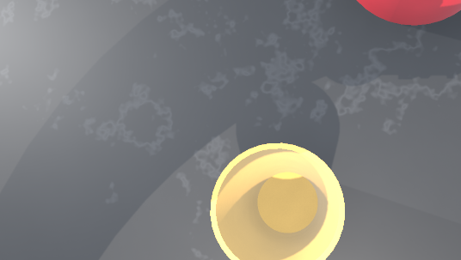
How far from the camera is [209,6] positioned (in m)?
0.320

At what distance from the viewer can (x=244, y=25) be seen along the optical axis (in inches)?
12.26

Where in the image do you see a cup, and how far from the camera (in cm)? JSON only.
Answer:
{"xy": [277, 210], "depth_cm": 28.4}

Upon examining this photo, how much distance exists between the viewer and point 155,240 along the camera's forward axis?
304 millimetres

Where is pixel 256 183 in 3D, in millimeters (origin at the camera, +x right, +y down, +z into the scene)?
(18, 37, 272)

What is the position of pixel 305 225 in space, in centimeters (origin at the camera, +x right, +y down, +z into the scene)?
(5.4, 6.8, 27.8)

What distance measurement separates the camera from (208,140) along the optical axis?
0.306 metres

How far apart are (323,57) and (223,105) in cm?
8.4

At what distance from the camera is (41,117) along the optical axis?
0.337 meters

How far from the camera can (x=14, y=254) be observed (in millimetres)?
327

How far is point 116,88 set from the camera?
32.7 cm

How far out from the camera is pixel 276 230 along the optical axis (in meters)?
0.282
